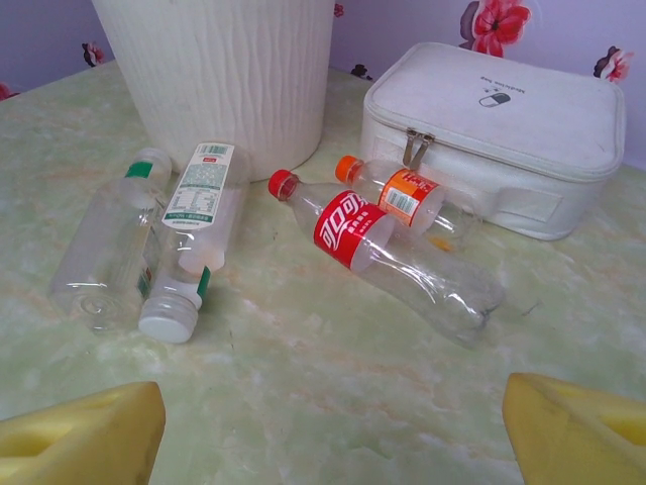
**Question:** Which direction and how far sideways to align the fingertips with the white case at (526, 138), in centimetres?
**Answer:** right: 19.0

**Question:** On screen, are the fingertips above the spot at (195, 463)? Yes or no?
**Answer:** yes

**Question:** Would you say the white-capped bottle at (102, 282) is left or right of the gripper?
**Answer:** left

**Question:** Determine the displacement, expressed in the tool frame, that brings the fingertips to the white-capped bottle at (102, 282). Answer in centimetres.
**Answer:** left: 16.4, down: 7.3, forward: 17.7

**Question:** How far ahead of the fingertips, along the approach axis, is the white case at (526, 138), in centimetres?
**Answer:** 31.3

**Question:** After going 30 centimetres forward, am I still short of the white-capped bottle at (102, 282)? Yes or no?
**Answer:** no

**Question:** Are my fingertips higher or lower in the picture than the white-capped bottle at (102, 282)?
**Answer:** lower

